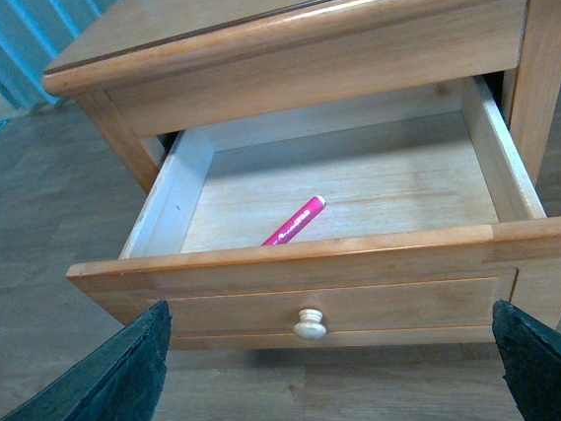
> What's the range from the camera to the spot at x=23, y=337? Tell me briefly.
The range from the camera to the spot at x=23, y=337 is 858 mm.
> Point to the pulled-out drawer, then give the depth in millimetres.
x=330, y=267, 261 mm
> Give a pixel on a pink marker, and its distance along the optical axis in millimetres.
x=293, y=221, 417 mm
